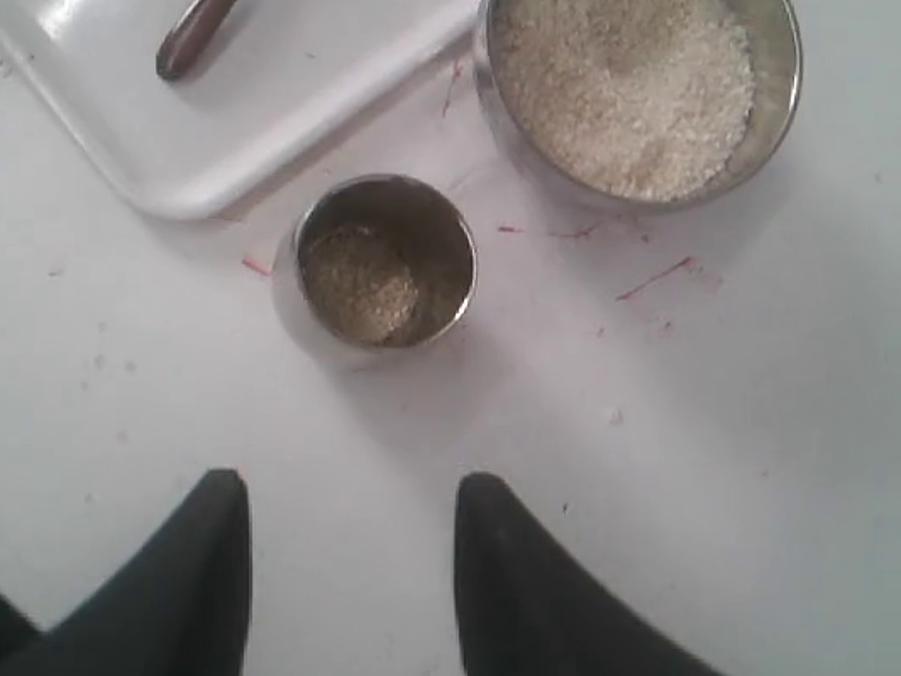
Q: Give the lateral move that would center the gripper on the white tray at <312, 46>.
A: Left 17 mm
Q: what's the side-to-side gap from the fingers to the rice at <624, 68>
A: Right 122 mm
Q: Is the steel bowl at <759, 0> higher or lower than the gripper's aim point in the wrist camera, and by what distance?
A: Up 84 mm
